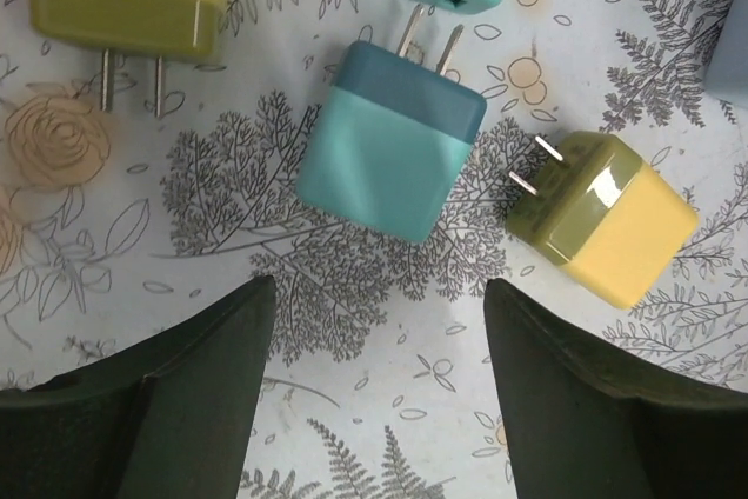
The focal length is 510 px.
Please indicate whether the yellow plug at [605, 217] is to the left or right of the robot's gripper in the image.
right

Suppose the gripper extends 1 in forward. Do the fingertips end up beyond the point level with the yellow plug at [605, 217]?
yes

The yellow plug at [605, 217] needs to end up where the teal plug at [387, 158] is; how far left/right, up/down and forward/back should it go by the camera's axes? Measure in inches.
2.5 in left; 0.6 in up; 0.6 in back

